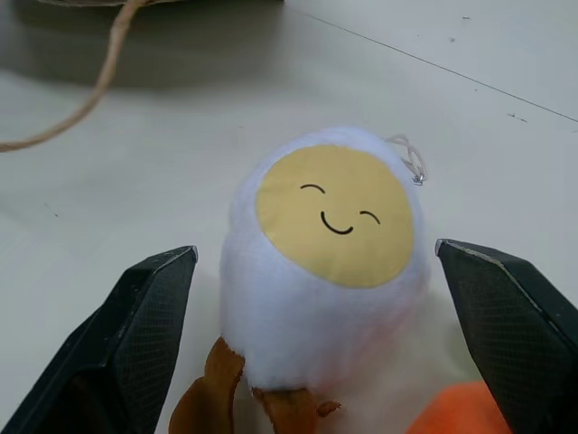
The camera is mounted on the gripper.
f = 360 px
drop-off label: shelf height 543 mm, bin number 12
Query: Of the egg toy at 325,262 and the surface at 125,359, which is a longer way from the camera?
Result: egg toy at 325,262
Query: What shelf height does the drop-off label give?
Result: 543 mm
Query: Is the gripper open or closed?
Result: It is open.
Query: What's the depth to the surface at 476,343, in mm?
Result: 83
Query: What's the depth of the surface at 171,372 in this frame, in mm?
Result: 80
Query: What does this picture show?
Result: A plush toy with a white body, a yellow smiling face and brown legs lies on a pale surface between two dark gripper fingers, with a bit of string and an orange object at the edges.
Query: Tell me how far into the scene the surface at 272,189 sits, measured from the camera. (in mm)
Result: 100
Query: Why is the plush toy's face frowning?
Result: It isn't frowning; the face is smiling.
